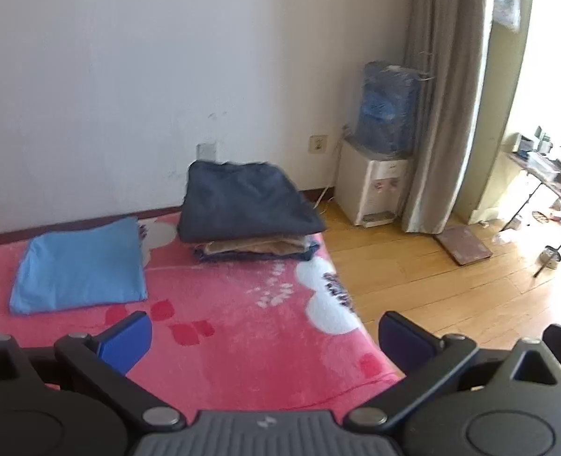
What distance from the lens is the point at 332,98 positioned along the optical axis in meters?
1.446

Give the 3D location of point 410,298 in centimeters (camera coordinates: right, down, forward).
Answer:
(47.5, 25.4, 123.9)

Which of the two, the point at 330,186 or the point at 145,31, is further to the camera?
the point at 330,186

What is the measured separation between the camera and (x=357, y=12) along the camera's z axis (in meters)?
1.249

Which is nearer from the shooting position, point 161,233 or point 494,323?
point 161,233

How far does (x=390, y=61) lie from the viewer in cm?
141.0

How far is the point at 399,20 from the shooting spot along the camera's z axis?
1303mm

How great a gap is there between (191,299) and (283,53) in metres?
1.056

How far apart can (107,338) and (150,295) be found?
0.550 meters

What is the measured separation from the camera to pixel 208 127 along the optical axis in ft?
4.512

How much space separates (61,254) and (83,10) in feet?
3.004

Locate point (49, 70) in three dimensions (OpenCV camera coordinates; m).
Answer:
(-0.843, -0.593, 1.033)

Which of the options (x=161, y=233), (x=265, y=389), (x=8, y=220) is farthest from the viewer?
(x=8, y=220)

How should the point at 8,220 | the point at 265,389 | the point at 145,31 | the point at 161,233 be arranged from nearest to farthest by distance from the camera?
the point at 265,389
the point at 161,233
the point at 145,31
the point at 8,220

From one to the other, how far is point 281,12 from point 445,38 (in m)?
0.626

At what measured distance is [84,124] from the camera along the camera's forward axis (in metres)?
1.203

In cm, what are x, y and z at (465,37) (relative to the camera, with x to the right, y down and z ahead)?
(68.9, -70.1, 106.5)

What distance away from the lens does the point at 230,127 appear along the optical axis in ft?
4.592

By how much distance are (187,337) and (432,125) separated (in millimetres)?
1205

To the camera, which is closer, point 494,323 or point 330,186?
point 494,323

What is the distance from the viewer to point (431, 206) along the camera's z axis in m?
1.486

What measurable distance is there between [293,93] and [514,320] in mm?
1270

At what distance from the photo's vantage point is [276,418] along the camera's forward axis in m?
0.062
